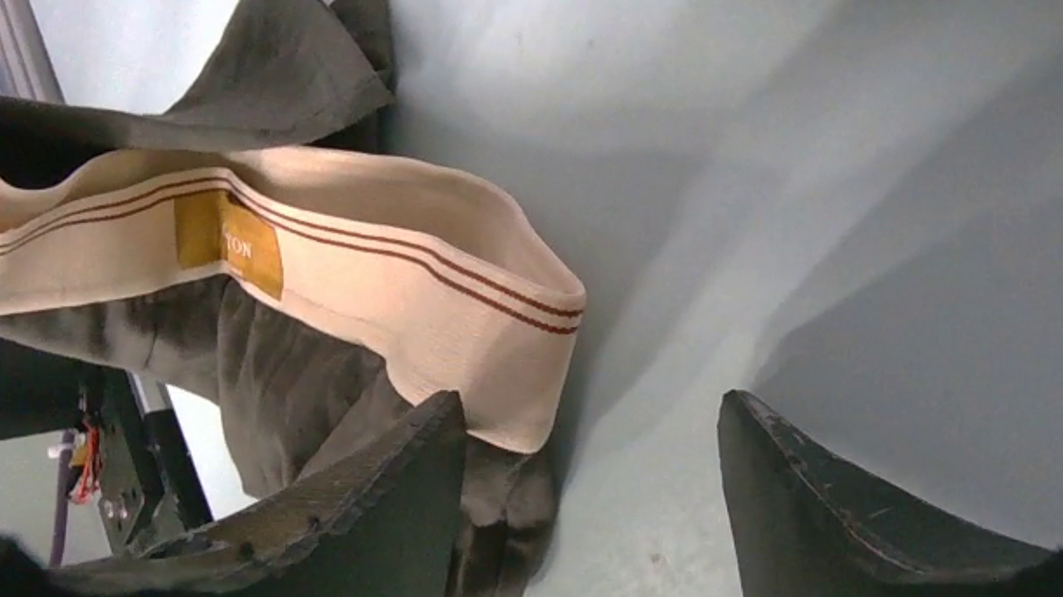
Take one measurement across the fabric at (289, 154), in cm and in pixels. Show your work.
Actual span ≈ 13.7 cm
Edge pixels: (151, 375), (385, 2)
Apparent span = √((385 − 151)² + (375 − 2)²) = 440 px
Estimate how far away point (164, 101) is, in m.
0.34
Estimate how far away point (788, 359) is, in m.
0.14
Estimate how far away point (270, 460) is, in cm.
21.1
